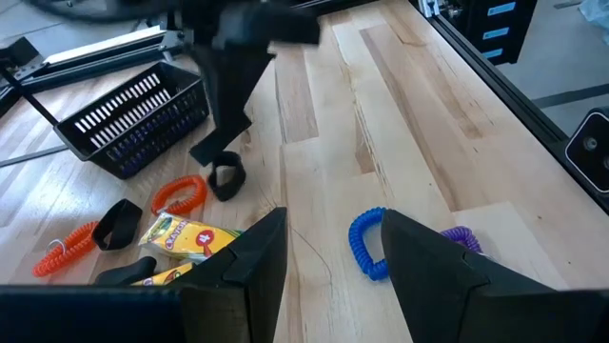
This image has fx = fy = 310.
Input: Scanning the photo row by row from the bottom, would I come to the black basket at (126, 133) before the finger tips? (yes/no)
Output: No.
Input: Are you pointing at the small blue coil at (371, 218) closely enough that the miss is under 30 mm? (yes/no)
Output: no
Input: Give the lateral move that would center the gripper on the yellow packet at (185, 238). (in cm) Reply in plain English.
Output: Relative to the jaws, the side-to-side position of the yellow packet at (185, 238) is 10.9 cm left.
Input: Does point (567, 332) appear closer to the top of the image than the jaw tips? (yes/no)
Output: No.
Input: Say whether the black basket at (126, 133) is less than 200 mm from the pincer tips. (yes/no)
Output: no
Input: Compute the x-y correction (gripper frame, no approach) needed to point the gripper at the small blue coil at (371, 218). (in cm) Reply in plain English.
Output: The in-plane displacement from the gripper axis to the small blue coil at (371, 218) amounts to 4.0 cm right and 5.9 cm down.
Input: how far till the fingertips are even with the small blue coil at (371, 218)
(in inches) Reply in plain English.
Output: The fingertips would draw level with the small blue coil at (371, 218) after a forward move of 4.6 in.
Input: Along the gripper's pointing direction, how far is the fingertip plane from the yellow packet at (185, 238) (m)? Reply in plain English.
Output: The along-axis distance from the fingertips to the yellow packet at (185, 238) works out to 0.118 m.
